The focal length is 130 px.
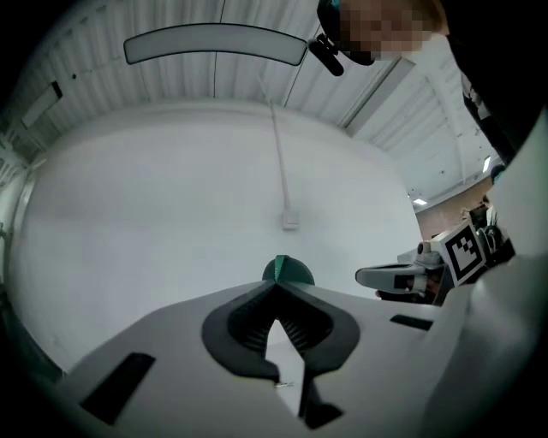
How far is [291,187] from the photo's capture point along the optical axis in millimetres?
739

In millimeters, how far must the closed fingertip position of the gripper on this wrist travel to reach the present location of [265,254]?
479

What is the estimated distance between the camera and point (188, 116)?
72.7 centimetres

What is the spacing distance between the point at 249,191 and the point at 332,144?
0.975 meters

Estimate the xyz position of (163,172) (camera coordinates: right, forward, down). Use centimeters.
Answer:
(-60.6, 55.1, -25.2)

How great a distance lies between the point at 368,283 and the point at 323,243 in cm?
53.2

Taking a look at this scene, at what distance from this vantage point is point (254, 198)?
25.68 inches

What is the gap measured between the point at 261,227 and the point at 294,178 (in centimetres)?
38.0

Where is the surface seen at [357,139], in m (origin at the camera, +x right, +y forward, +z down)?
(1.027, 1.291, -0.990)

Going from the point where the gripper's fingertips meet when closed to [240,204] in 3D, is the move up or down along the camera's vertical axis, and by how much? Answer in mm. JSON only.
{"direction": "up", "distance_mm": 121}

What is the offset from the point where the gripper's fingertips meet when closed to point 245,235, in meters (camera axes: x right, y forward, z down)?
(-0.142, 0.467, 0.025)

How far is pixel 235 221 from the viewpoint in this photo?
1.920 feet

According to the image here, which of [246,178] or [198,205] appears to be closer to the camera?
[198,205]

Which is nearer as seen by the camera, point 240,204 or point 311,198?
point 240,204

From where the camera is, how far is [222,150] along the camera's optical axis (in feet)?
2.284

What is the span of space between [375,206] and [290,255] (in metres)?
0.902

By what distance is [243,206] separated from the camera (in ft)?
2.034

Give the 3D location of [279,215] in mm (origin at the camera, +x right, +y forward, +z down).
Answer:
(25, 658, -18)

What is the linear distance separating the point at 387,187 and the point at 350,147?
1.997ft

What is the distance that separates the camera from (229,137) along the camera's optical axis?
74.8cm

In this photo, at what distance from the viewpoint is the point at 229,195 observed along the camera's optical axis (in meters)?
0.617

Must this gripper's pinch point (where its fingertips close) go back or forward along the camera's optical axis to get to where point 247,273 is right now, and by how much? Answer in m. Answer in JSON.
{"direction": "forward", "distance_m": 0.414}

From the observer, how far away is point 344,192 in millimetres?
865

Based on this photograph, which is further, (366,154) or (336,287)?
(366,154)

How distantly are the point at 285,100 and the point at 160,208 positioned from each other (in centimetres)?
141.8

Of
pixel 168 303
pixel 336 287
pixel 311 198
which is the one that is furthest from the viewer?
pixel 311 198

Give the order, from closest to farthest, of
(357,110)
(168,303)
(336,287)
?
(168,303) → (336,287) → (357,110)
